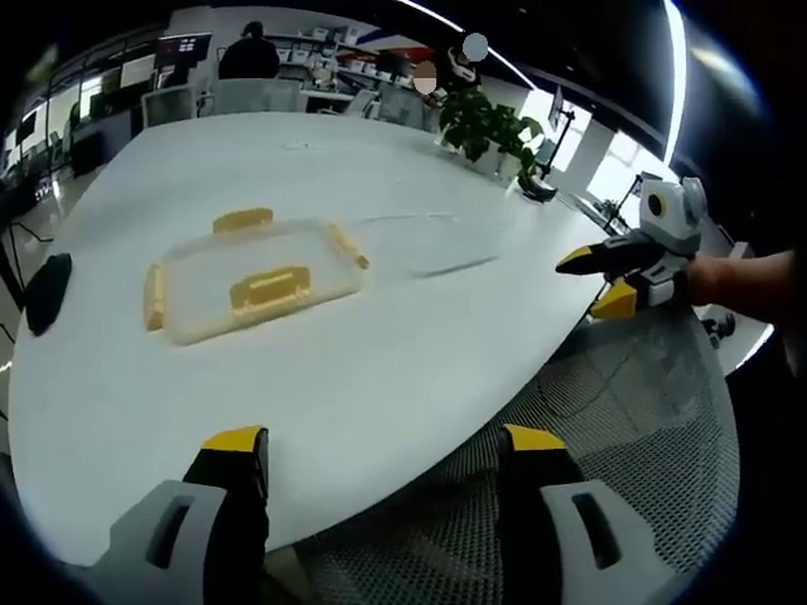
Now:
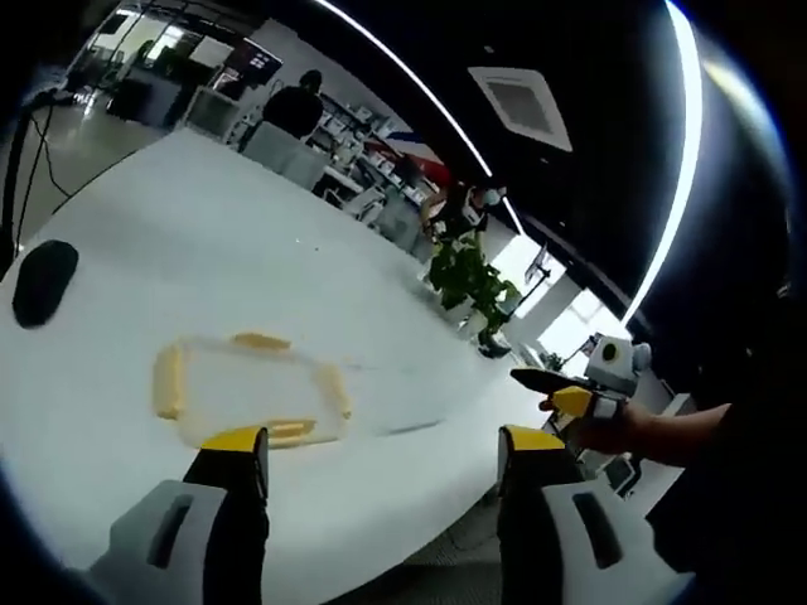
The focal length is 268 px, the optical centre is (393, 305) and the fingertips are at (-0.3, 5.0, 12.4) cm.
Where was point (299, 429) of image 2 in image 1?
[290, 280]
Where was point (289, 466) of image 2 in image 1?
[293, 331]
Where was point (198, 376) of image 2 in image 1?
[182, 278]
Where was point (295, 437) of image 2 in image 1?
[291, 296]
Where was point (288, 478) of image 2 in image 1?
[290, 346]
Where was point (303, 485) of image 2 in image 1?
[314, 349]
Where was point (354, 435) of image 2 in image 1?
[376, 283]
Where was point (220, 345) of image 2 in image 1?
[202, 244]
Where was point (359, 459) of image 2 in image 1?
[385, 308]
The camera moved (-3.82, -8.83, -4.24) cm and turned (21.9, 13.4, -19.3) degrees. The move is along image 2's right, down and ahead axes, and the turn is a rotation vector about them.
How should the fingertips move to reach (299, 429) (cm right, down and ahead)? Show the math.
Same point in image 1: (290, 280)
Lens distortion: noticeable, but triangulation still works here
Without the rotation = (290, 280) rotated by (-21.9, -13.4, 19.3) degrees = (206, 336)
Parallax in x = 206 − 299 = -93 px
Pixels from centre = 206 − 393 = -187 px
Depth = (focal length × move right − pixels from centre × move ahead) ÷ parallax = (268 × (-3.82) − (-187) × (-4.24)) ÷ (-93) = (-1023.76 − 792.88) ÷ (-93) = -1816.64 ÷ (-93) = 19.5 cm
Right of the camera ≈ -7.8 cm
Down from the camera ≈ 10.3 cm
From the fingertips = (right, down, depth) − fingertips = (-7.8, 10.3, 19.5) − (-0.3, 5.0, 12.4) = (-7.5, 5.3, 7.1) cm
Would the fingertips close on that exact spot? no
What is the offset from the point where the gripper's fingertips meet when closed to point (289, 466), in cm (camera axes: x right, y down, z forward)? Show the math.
Same point in image 1: (293, 331)
Lens distortion: too large to triangulate
Depth ≈ 18.5 cm
Right of the camera ≈ -8.9 cm
Down from the camera ≈ 13.8 cm
From the fingertips = (right, down, depth) − fingertips = (-8.9, 13.8, 18.5) − (-0.3, 5.0, 12.4) = (-8.6, 8.8, 6.1) cm
Would the fingertips close on that exact spot? no
